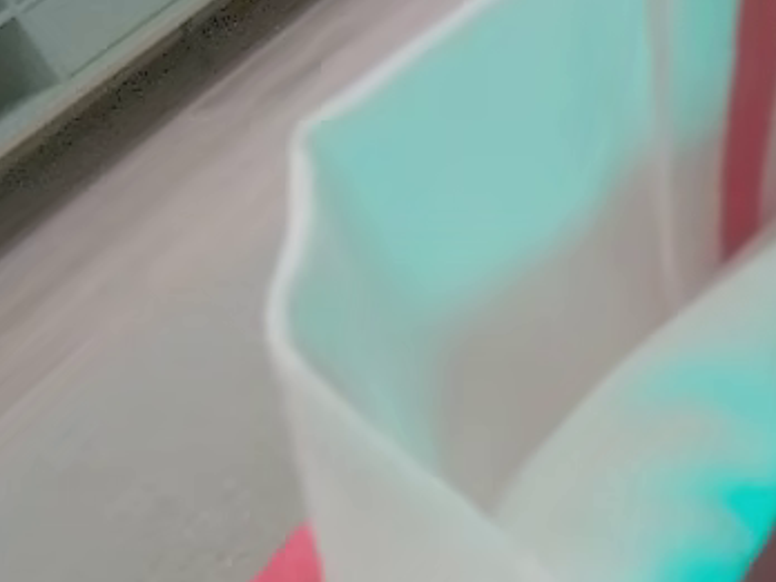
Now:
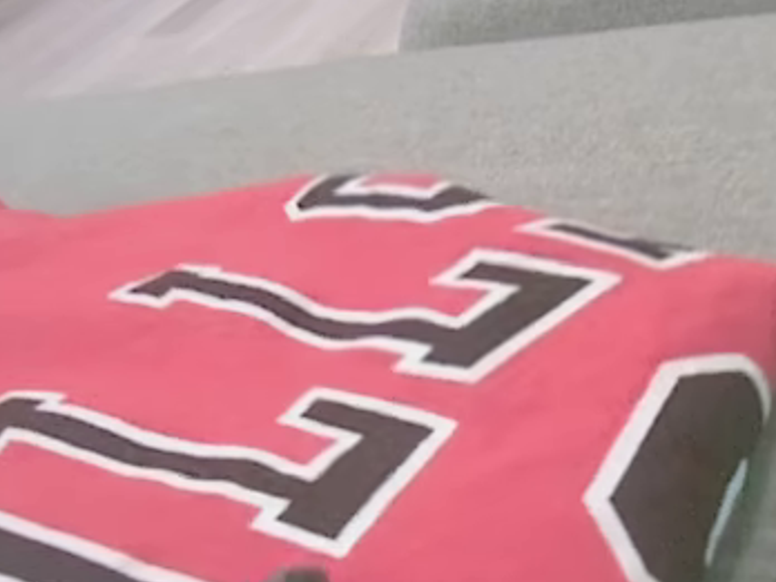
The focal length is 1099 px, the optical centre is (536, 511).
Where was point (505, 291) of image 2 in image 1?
moved
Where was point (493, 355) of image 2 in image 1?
moved
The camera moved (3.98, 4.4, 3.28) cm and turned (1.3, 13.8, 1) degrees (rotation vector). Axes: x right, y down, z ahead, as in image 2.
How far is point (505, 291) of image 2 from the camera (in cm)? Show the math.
Same point in image 1: it moved, so can't triangulate
Estimated depth ≈ 14.4 cm
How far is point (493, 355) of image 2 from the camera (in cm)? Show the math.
Same point in image 1: it moved, so can't triangulate
Estimated depth ≈ 13.5 cm
